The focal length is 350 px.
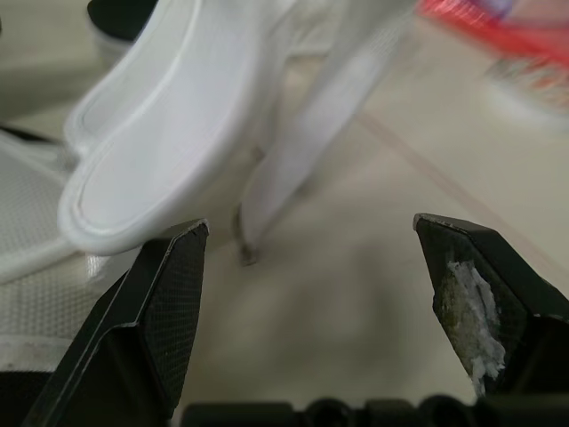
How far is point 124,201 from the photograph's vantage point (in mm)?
84

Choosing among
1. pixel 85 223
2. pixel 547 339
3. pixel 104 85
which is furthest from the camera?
pixel 104 85

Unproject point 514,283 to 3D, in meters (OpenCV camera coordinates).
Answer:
(0.042, 0.013, 0.063)

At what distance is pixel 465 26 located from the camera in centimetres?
39.1

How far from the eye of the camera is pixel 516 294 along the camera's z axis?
6.1 cm

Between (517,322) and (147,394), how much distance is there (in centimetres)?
6.8

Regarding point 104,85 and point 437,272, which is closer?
point 437,272

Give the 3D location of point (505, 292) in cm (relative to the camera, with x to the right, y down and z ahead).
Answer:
(4.0, 1.4, 6.3)

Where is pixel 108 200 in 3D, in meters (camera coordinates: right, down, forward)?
(-0.043, -0.003, 0.085)

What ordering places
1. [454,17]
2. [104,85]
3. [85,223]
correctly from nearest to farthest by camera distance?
1. [85,223]
2. [104,85]
3. [454,17]

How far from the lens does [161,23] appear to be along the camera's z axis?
12.7 cm

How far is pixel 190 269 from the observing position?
0.280 ft

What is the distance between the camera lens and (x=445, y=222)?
87 millimetres

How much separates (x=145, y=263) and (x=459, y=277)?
2.68 inches

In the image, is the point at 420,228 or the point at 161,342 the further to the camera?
the point at 420,228

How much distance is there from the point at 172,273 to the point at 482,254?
0.06m

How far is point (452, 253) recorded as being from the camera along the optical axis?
8.1 cm

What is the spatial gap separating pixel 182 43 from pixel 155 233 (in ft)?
0.22

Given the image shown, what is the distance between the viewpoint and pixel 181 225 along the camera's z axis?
0.10 m

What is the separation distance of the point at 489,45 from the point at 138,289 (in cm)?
45.9

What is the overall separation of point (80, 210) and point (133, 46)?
86mm

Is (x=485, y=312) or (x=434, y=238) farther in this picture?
(x=434, y=238)

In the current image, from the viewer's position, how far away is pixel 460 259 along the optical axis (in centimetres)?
7.7
